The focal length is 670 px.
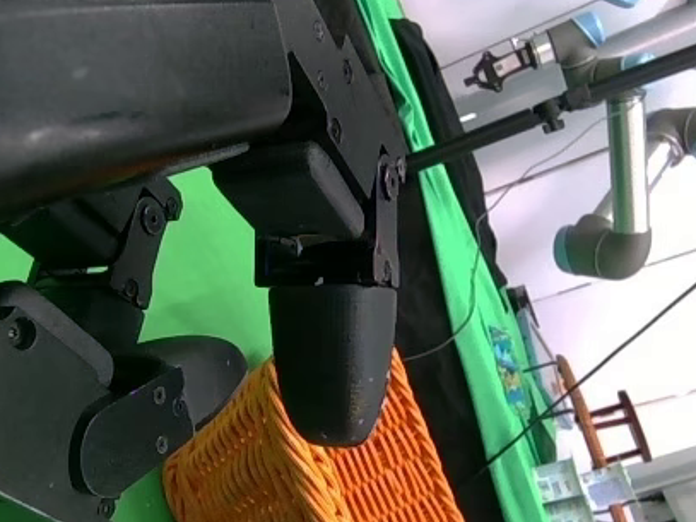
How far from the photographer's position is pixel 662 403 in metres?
1.950

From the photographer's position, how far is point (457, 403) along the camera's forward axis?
899 mm

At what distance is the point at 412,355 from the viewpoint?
91.0 cm

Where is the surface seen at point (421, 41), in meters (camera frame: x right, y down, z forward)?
(0.129, -0.389, 1.226)

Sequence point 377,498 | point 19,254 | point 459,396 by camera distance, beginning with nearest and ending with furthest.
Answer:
1. point 19,254
2. point 377,498
3. point 459,396

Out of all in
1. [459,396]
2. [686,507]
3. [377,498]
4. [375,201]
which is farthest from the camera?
[686,507]

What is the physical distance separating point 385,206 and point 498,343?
2.973 ft

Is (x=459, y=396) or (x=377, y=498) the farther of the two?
(x=459, y=396)

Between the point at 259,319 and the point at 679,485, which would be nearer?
the point at 259,319

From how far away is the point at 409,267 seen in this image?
90.4 cm

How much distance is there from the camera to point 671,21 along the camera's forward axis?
1.577 meters

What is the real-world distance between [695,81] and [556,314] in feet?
2.394

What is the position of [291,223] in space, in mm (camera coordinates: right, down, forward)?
(-12, -7, 135)

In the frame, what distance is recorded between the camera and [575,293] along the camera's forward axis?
6.628ft

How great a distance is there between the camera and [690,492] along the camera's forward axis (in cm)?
139.9

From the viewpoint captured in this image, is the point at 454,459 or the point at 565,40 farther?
the point at 565,40

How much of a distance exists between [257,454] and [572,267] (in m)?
1.433

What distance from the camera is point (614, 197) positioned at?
1.452 metres

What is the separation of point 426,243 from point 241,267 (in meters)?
0.480

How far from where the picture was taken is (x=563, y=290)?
6.629ft

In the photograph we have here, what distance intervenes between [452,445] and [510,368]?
173 millimetres

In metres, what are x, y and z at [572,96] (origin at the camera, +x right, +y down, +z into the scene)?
(0.267, -0.196, 0.831)

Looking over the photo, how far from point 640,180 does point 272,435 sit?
1.345 metres
